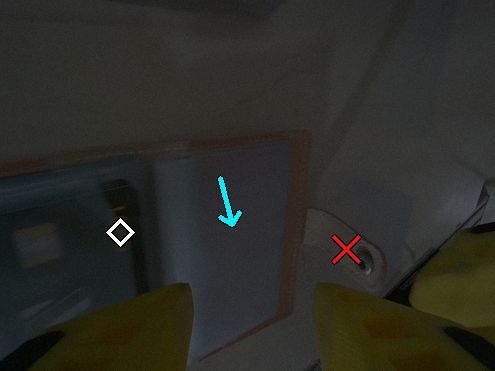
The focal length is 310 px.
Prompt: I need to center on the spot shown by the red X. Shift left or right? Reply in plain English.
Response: Looks like right.

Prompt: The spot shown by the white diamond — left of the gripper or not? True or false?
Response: true

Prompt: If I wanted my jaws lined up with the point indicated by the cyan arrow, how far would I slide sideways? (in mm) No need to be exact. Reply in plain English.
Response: Looks like 8mm left.

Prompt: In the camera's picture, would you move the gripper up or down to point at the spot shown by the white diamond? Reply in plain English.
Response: Direction: up.

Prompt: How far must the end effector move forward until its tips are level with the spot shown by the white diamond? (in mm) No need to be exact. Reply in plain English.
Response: 6mm ahead.

